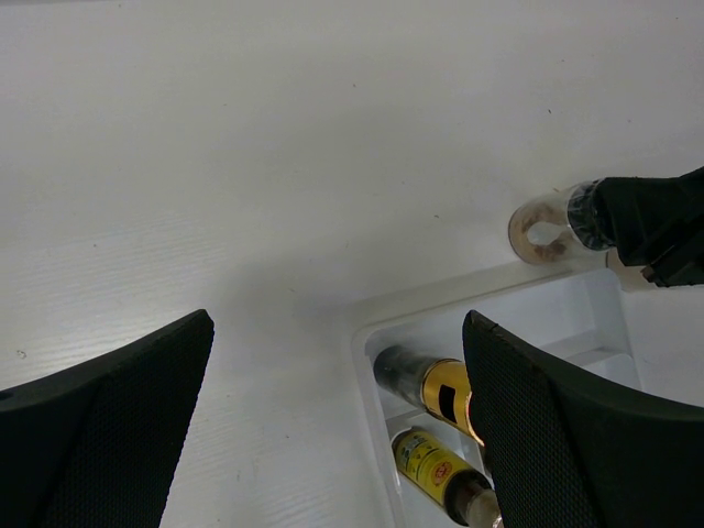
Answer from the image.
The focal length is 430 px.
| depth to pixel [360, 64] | 42.2 centimetres |
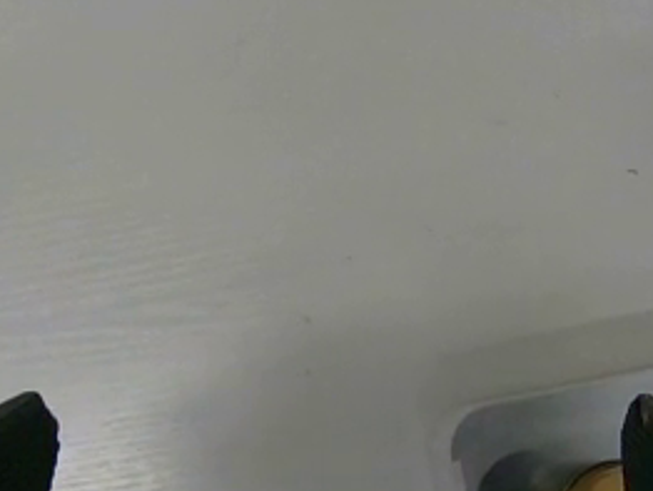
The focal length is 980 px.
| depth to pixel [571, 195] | 42.6 centimetres |
